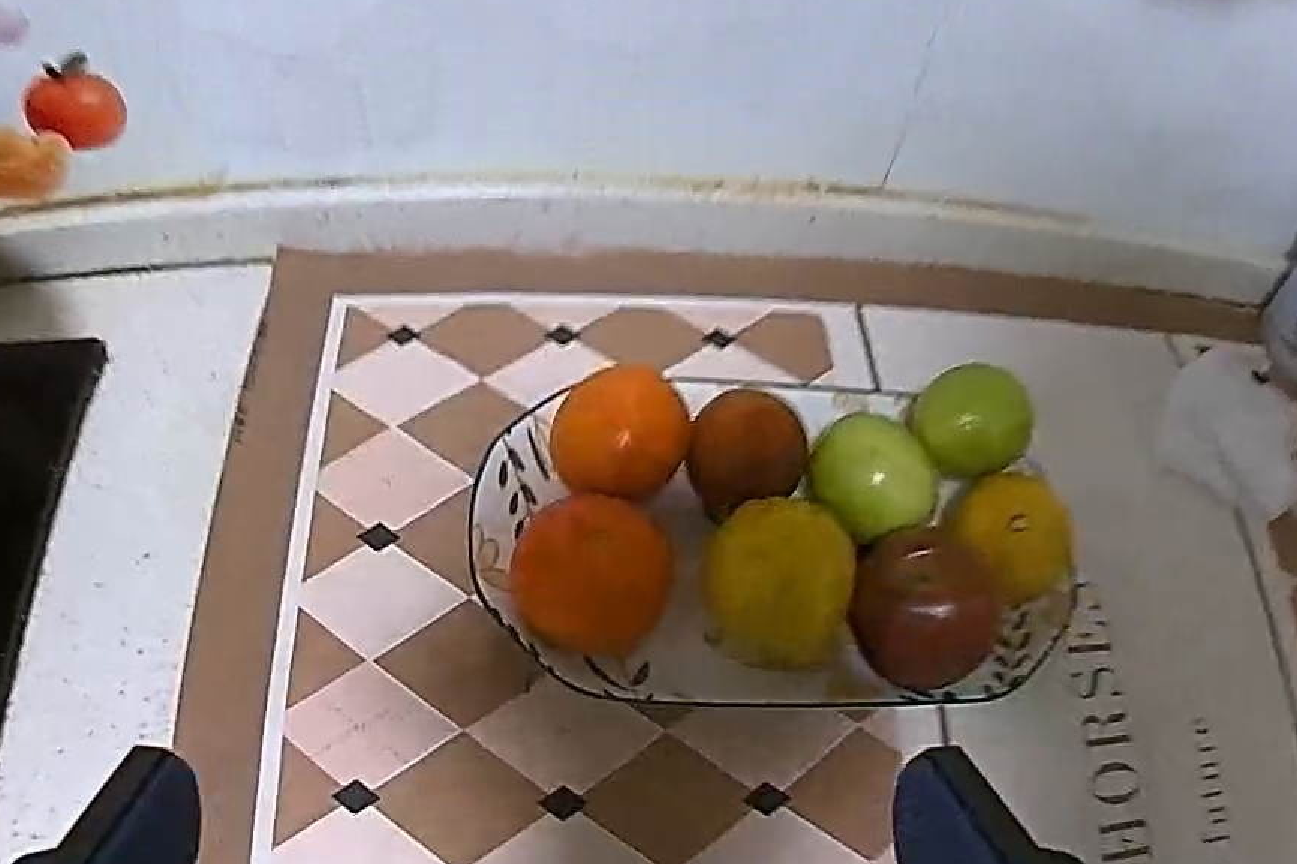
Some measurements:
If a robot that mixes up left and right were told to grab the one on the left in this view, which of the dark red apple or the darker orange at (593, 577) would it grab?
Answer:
the dark red apple
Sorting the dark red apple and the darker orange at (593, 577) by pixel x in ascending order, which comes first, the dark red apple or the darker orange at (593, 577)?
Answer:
the darker orange
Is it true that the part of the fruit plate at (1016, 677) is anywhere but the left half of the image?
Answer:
yes
